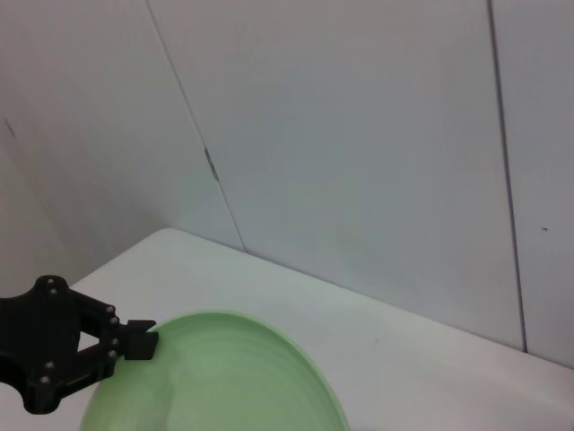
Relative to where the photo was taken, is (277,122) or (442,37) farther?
(277,122)

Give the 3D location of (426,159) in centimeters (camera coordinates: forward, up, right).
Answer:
(44.2, 4.7, 10.8)

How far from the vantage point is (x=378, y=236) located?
0.537 metres

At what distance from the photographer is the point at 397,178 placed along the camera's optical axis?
475 millimetres

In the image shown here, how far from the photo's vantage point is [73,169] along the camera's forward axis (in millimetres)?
1065

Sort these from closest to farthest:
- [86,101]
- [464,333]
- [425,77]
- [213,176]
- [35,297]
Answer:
[35,297] < [425,77] < [464,333] < [213,176] < [86,101]

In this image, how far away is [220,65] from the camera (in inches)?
22.42

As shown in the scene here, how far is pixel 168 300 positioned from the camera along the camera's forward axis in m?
0.713

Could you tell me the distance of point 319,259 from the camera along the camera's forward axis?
638mm

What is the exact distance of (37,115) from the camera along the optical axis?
1030mm

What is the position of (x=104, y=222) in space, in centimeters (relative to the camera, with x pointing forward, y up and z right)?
(111.4, -1.1, -38.5)

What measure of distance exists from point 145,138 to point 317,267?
0.325 meters

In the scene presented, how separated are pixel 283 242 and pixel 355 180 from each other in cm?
18.6

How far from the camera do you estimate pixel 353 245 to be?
1.885 feet

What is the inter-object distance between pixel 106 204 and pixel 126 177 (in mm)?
161

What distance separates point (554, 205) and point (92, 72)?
0.643 m

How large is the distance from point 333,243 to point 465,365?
0.613ft

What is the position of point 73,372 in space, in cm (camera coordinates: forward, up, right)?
(31.0, -8.8, -12.4)

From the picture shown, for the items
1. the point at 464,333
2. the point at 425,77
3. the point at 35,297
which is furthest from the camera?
the point at 464,333

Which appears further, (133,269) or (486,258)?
(133,269)

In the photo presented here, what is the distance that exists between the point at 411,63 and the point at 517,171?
0.110 m

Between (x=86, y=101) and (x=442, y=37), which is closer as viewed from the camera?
(x=442, y=37)

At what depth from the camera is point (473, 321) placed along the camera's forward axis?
1.671 ft
